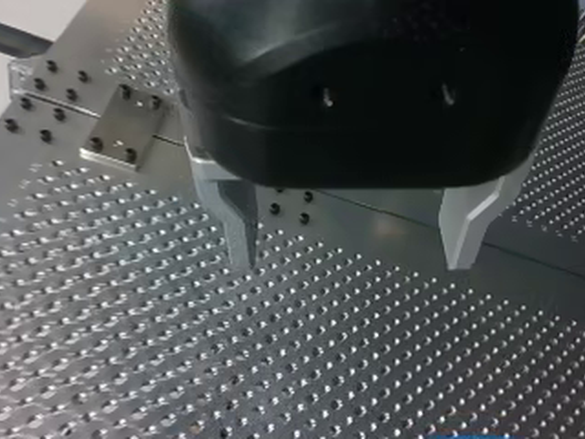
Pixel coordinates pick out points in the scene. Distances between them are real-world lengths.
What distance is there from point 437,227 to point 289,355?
0.782 feet

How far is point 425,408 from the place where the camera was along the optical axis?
44.4 cm

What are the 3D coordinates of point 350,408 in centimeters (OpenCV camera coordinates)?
(4.4, 14.6, 42.3)

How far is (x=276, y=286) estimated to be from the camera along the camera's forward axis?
474 millimetres

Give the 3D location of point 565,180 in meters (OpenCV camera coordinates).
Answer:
(0.357, -0.051, 0.721)

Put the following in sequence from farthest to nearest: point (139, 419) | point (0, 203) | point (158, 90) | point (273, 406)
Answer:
1. point (158, 90)
2. point (0, 203)
3. point (273, 406)
4. point (139, 419)

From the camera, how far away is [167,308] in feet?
1.410

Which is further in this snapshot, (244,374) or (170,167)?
(170,167)

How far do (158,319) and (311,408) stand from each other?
0.441 feet

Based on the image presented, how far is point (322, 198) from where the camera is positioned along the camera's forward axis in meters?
0.557

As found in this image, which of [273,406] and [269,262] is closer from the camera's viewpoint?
[273,406]

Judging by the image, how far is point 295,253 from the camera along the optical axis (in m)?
0.504

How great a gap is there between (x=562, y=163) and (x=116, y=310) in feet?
1.993

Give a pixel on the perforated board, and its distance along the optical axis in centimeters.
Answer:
(141,310), 42.2 centimeters

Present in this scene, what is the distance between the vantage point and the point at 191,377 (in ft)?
1.315

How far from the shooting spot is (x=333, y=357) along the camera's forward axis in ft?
1.466

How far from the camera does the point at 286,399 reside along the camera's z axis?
0.412m

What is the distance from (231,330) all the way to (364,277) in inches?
5.59
